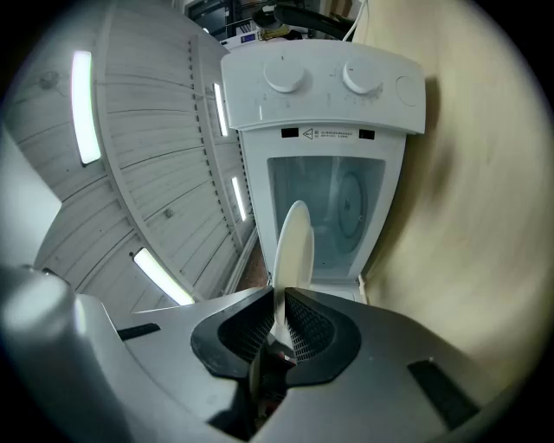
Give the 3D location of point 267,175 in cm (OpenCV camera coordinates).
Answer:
(-1.5, -6.6, 18.2)

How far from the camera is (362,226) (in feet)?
0.776

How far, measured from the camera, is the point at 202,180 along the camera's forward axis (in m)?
2.381

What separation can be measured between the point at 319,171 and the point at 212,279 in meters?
3.116

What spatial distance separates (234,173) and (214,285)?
2919 millimetres

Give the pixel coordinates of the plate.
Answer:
(293,246)

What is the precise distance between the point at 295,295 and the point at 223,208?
330.2 centimetres

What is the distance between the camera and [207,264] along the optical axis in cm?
250.2

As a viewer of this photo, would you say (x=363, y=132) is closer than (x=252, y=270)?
Yes

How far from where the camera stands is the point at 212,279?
2.621 meters

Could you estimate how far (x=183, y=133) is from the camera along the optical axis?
67.74 inches

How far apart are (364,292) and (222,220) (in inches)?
127.57

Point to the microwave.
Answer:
(320,78)

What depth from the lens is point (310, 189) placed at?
450mm

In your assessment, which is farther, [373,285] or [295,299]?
[373,285]

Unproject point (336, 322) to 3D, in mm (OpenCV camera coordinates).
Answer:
(30, 52, 55)

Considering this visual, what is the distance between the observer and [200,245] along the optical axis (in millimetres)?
2346

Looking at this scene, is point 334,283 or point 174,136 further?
point 174,136

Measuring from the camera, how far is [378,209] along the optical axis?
19.1cm
